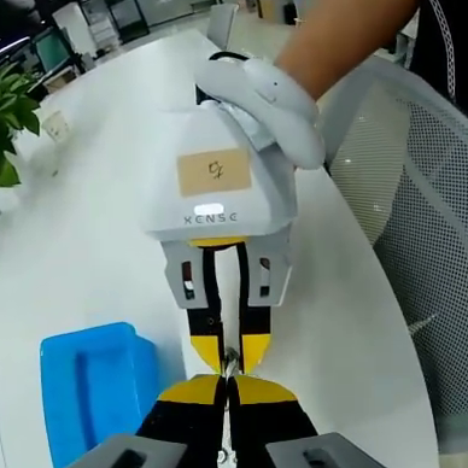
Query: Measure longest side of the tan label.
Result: approximately 1.0 inches
